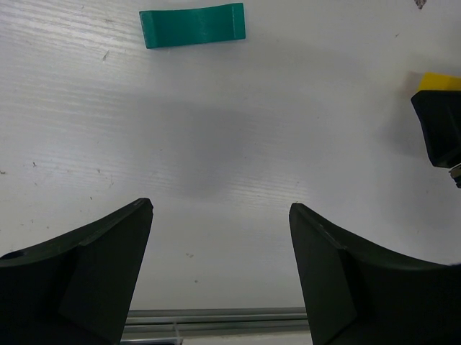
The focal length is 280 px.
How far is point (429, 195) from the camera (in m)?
0.36
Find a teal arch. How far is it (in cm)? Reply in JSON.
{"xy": [192, 25], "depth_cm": 20.8}
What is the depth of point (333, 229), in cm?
10.2
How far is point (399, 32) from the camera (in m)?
0.27
